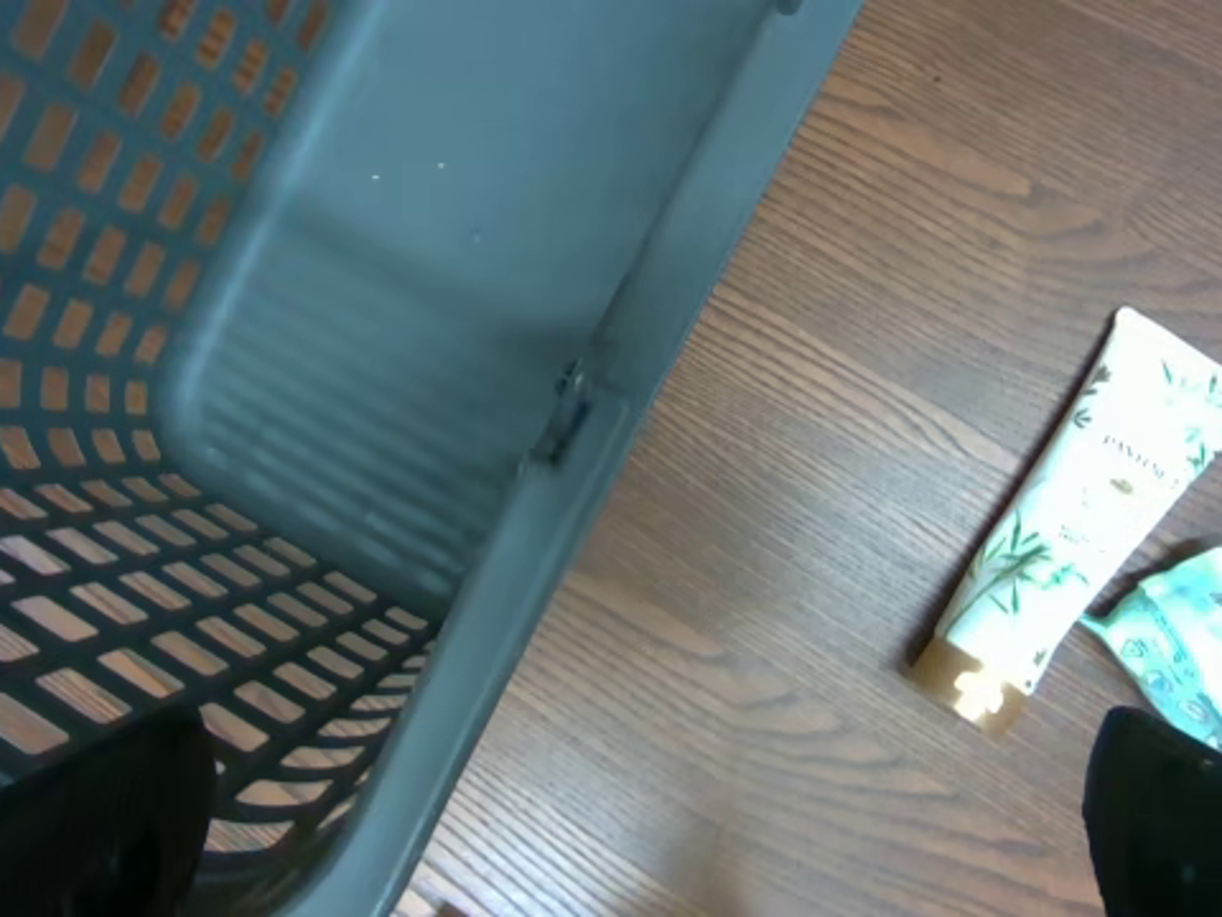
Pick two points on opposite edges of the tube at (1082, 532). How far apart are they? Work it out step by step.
Real size ≈ 21.2 cm
Opposite edges: (968, 720), (1193, 350)
Size in pixels = √((1193 - 968)² + (720 - 350)²) = 433 px
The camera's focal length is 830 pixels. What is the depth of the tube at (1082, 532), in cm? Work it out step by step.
Distance = focal length × real size / size in pixels = 830 × 21.2 / 433 = 40.6 cm
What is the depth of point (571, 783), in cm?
43.8
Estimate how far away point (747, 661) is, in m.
0.429
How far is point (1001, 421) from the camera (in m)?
0.417
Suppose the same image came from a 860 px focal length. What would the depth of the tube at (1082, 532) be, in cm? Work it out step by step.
Distance = focal length × real size / size in pixels = 860 × 21.2 / 433 = 42.1 cm
